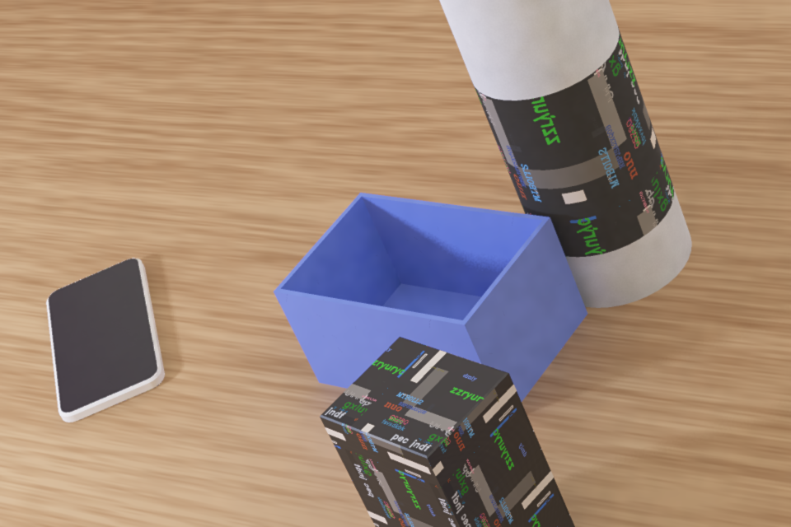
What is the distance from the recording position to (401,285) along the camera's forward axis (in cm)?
134.2

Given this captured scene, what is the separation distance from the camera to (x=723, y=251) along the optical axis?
1.259 meters

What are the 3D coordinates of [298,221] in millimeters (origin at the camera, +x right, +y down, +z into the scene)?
(-66, -28, 1447)

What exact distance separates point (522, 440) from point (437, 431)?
0.056 metres

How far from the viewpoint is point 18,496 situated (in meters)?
1.316

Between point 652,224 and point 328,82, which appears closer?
point 652,224

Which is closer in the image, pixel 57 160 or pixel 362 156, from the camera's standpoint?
pixel 362 156

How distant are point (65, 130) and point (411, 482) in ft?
2.348

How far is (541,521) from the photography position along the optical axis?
107.9 centimetres

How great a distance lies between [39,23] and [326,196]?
19.21 inches

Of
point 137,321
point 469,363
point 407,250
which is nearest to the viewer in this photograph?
point 469,363

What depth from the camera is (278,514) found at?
121.5 cm

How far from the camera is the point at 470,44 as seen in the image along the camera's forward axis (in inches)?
45.83

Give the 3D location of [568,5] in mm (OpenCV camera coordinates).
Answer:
(94, -139, 1142)

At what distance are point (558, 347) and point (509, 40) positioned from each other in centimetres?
19.6

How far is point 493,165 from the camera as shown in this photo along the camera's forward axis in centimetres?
141.6

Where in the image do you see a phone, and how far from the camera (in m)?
(104, 340), 1.402 m

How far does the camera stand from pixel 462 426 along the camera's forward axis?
1021 mm
